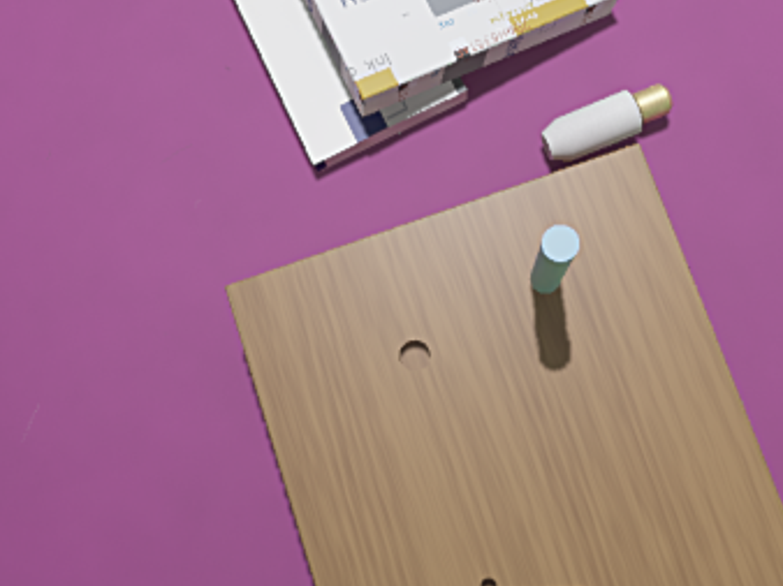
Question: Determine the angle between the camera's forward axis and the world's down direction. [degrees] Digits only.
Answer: 11

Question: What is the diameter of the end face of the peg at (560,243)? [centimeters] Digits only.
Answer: 1.0

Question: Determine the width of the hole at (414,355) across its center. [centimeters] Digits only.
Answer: 1.0

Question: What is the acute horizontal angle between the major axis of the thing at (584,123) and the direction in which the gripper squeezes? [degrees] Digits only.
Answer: 20

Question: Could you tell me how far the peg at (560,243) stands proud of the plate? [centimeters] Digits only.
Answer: 5.3

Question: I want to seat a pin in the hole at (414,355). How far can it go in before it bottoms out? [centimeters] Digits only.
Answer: 0.5

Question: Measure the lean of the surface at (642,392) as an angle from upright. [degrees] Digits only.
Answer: 90

